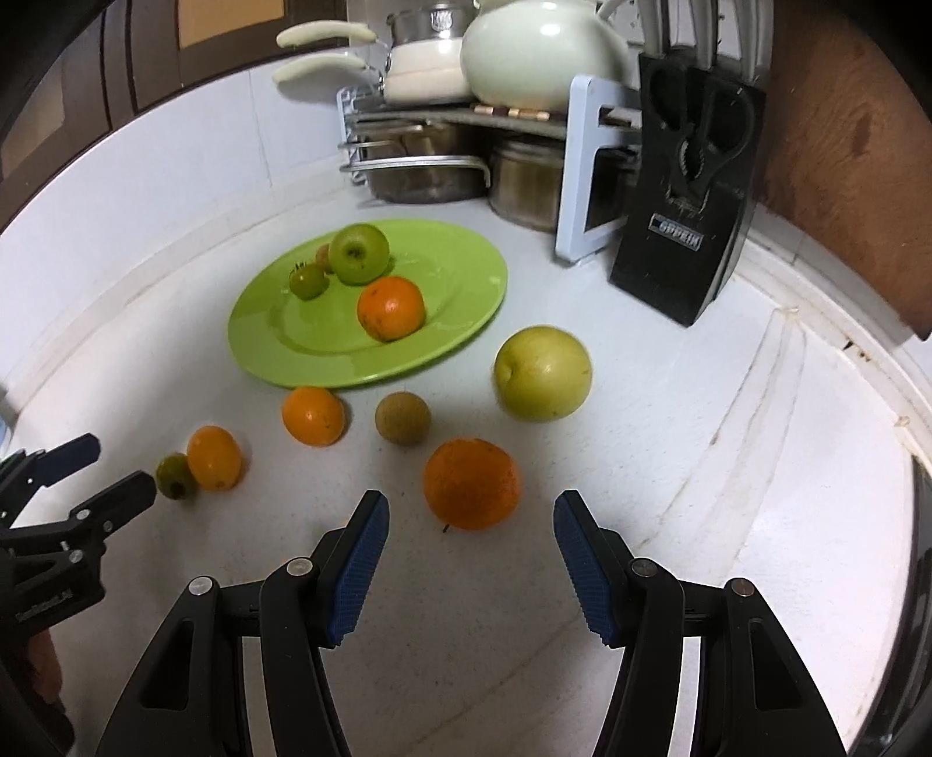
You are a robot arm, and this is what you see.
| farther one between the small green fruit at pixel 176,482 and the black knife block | the black knife block |
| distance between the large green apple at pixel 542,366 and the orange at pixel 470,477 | 2.5 inches |
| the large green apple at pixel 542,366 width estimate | 1.9 inches |
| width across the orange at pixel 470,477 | 1.5 inches |
